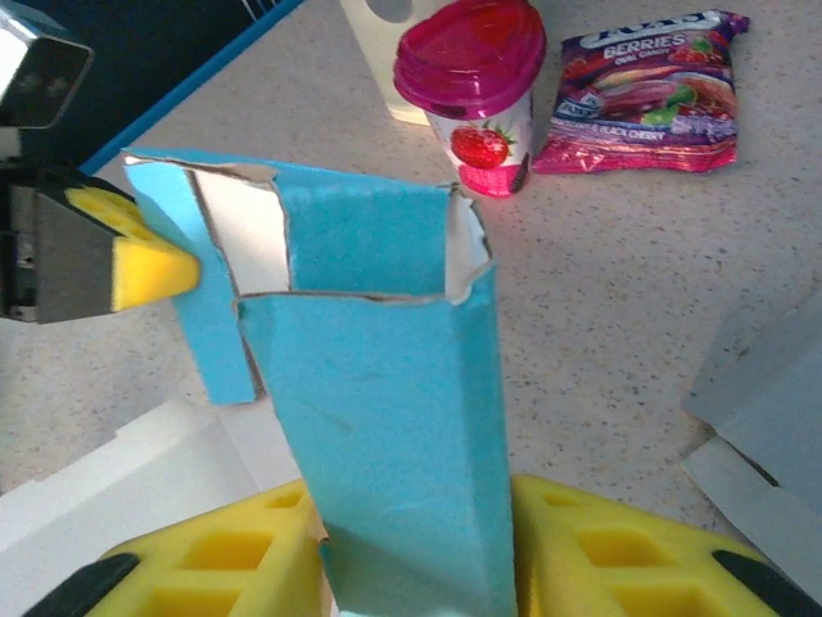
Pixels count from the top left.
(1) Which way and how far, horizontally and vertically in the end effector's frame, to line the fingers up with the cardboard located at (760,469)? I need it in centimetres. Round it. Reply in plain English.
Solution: To center the cardboard located at (760,469) on the tool axis, the gripper moves 15 cm right and 9 cm down.
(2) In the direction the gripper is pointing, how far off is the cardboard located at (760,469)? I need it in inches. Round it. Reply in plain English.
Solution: The remaining forward travel before the fingers are even with the cardboard located at (760,469) is 4 in.
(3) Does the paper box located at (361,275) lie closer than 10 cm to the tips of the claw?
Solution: yes
